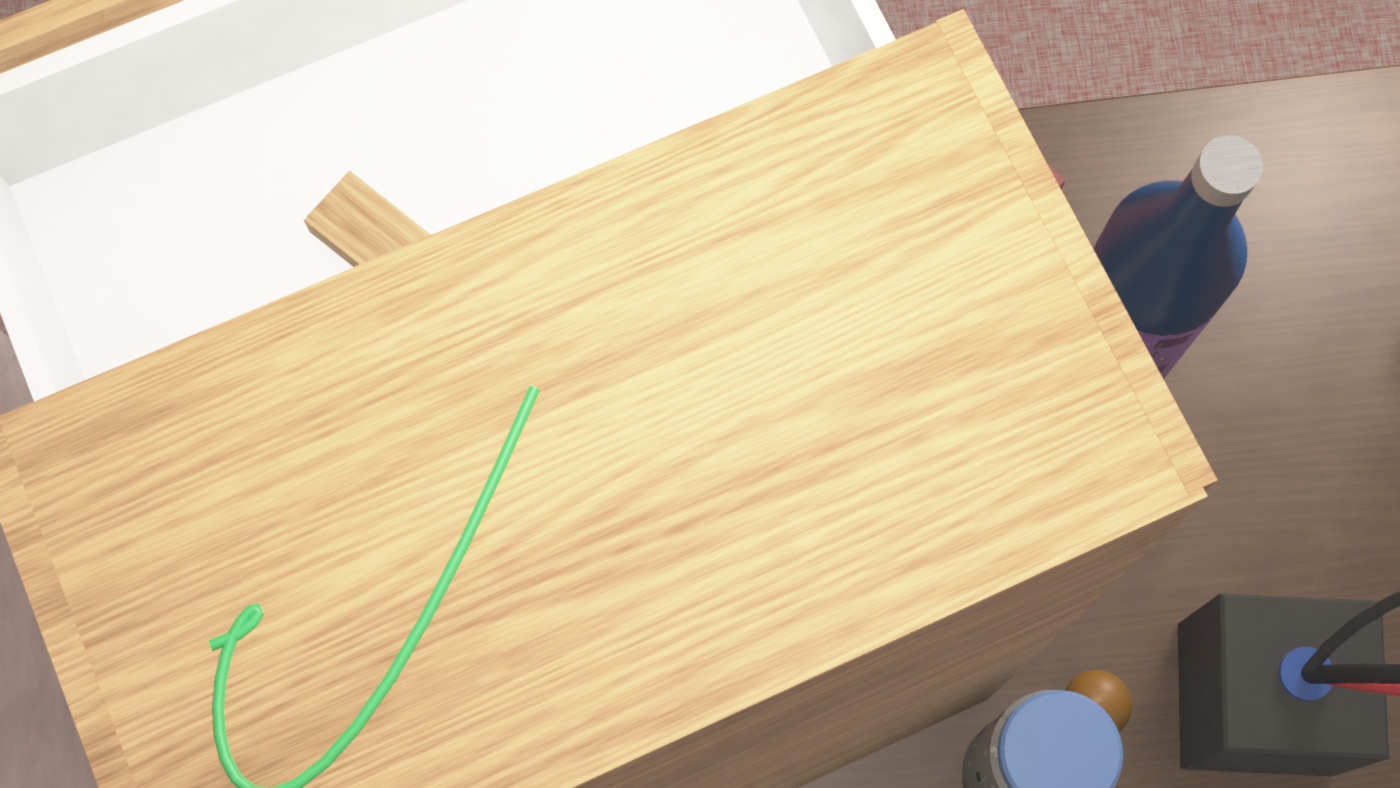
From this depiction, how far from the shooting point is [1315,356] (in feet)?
4.136

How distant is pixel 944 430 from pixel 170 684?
0.272 metres

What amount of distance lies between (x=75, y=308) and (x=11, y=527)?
151mm

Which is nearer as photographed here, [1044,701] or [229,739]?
[229,739]

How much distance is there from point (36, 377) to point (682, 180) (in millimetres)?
242

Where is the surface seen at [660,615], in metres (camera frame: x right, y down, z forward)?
(-0.013, 0.074, 0.680)

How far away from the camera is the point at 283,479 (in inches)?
27.24

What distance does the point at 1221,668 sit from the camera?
1105 millimetres

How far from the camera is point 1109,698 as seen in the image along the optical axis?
1163 mm

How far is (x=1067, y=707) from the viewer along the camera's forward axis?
1.060 meters

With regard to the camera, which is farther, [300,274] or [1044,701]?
[1044,701]

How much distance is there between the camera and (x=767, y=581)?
683 millimetres

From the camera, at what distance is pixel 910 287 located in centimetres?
71.2

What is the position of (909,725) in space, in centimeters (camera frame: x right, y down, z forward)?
(11.4, 18.0, 110.9)

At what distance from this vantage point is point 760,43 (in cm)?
84.7

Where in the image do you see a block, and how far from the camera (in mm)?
[360, 222], 809 mm

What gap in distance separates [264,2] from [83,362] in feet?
0.524
